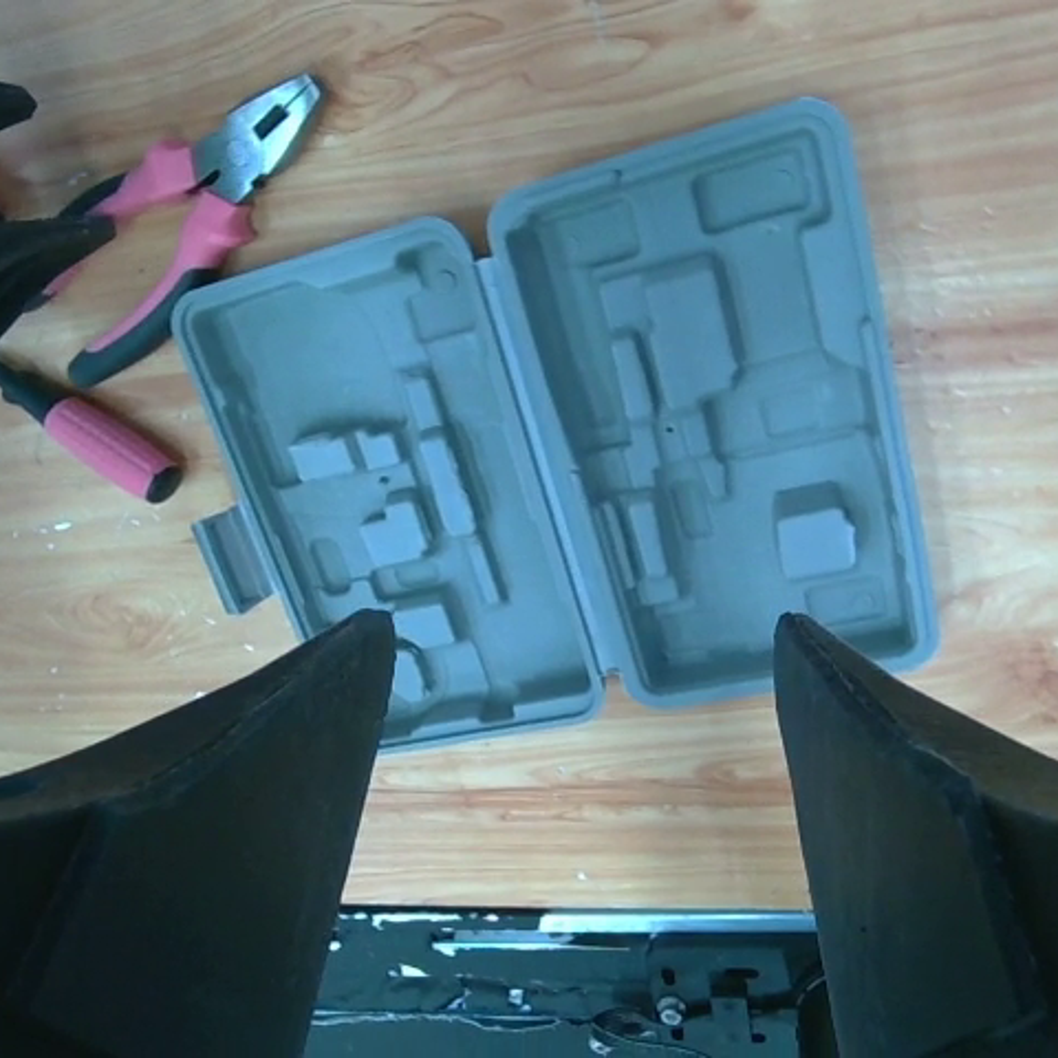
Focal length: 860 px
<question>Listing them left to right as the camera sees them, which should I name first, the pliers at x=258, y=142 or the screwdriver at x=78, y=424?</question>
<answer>The screwdriver.</answer>
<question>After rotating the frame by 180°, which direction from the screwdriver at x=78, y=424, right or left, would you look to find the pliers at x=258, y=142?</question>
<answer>Left.</answer>
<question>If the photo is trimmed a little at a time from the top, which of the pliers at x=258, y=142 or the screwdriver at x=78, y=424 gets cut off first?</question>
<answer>The pliers.</answer>
